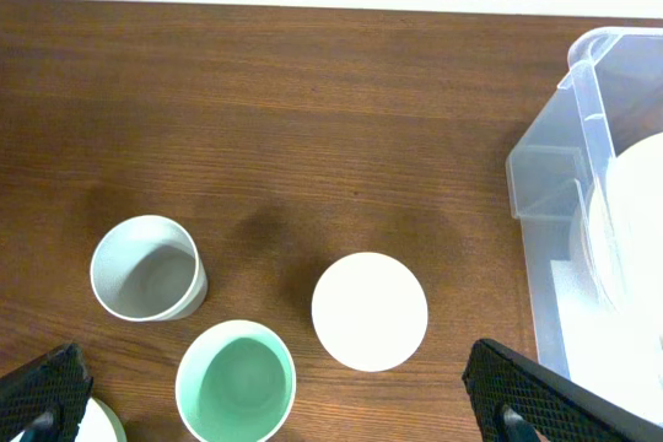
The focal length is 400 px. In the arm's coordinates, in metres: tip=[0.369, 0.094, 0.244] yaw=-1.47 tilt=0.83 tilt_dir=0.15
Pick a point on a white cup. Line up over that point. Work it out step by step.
White cup: pixel (370, 311)
Going straight down, the gripper lands at: (293, 373)
Error right in the image ≈ 0.052 m
Error up in the image ≈ 0.039 m
Image right, in the arm's axes = (cos(yaw), sin(yaw)) = (cos(-1.47), sin(-1.47)) = (0.101, -0.995)
Image up, in the arm's axes = (-sin(yaw), cos(yaw)) = (0.995, 0.101)
Move = error right × image right + error up × image up = 0.052 × (0.101, -0.995) + 0.039 × (0.995, 0.101) = (0.044, -0.048) m
New position = tip + move = (0.369, 0.094) + (0.044, -0.048) = (0.413, 0.046) m
Distance to move = √(0.044² + (-0.048)²) = 0.065 m
Lined up to begin with (within 0.02 m)? 0.065 ≥ 0.02, so no
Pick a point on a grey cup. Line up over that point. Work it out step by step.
Grey cup: pixel (149, 267)
Going straight down, the gripper lands at: (293, 373)
Error right in the image ≈ -0.130 m
Error up in the image ≈ 0.090 m
Image right, in the arm's axes = (cos(yaw), sin(yaw)) = (cos(-1.47), sin(-1.47)) = (0.101, -0.995)
Image up, in the arm's axes = (-sin(yaw), cos(yaw)) = (0.995, 0.101)
Move = error right × image right + error up × image up = -0.130 × (0.101, -0.995) + 0.090 × (0.995, 0.101) = (0.076, 0.138) m
New position = tip + move = (0.369, 0.094) + (0.076, 0.138) = (0.445, 0.232) m
Distance to move = √(0.076² + 0.138²) = 0.158 m
Lined up to begin with (within 0.02 m)? 0.158 ≥ 0.02, so no
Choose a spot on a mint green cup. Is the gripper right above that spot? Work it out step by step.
Mint green cup: pixel (235, 381)
Going straight down, the gripper lands at: (293, 373)
Error right in the image ≈ -0.050 m
Error up in the image ≈ -0.005 m
Image right, in the arm's axes = (cos(yaw), sin(yaw)) = (cos(-1.47), sin(-1.47)) = (0.101, -0.995)
Image up, in the arm's axes = (-sin(yaw), cos(yaw)) = (0.995, 0.101)
Move = error right × image right + error up × image up = -0.050 × (0.101, -0.995) + (-0.005) × (0.995, 0.101) = (-0.010, 0.049) m
New position = tip + move = (0.369, 0.094) + (-0.010, 0.049) = (0.359, 0.143) m
Distance to move = √((-0.010)² + 0.049²) = 0.050 m
Lined up (within 0.02 m)? 0.050 ≥ 0.02, so no
